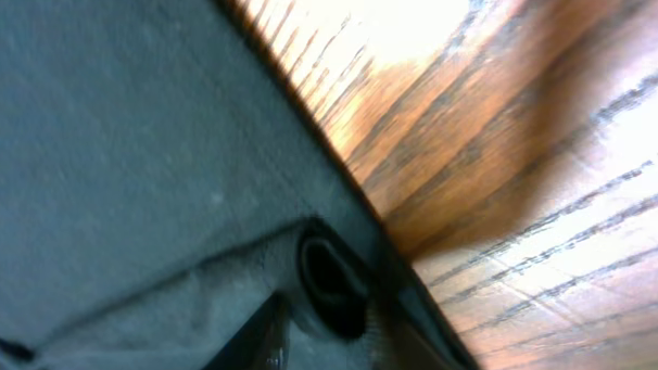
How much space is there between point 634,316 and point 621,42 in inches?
2.47

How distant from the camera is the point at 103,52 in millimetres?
93

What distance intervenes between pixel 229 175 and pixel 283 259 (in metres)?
0.030

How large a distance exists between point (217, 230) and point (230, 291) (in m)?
0.027

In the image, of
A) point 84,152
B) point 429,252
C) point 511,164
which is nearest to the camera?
point 511,164

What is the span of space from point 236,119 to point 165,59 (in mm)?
23

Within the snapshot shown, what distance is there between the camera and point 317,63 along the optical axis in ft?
0.244

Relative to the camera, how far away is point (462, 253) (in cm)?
8.8

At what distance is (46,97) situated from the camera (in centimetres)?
11.2

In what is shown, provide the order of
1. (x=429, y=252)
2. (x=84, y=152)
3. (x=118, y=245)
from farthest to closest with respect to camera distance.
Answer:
(x=118, y=245) → (x=84, y=152) → (x=429, y=252)

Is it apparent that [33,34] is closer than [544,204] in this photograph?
No

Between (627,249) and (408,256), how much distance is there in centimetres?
4.6

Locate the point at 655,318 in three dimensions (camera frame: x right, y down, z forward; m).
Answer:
(0.072, 0.030, 0.078)

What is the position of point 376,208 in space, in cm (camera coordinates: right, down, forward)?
(1.2, 0.6, 9.0)

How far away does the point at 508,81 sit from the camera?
6.3 cm

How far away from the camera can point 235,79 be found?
8.2 centimetres

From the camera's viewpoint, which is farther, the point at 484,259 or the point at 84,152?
the point at 84,152

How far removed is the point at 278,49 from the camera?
76 millimetres

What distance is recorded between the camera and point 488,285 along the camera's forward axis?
0.298 feet

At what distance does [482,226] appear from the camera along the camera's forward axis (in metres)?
0.082

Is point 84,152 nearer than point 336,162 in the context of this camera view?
No

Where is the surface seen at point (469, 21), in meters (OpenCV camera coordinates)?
(0.024, -0.028, 0.060)
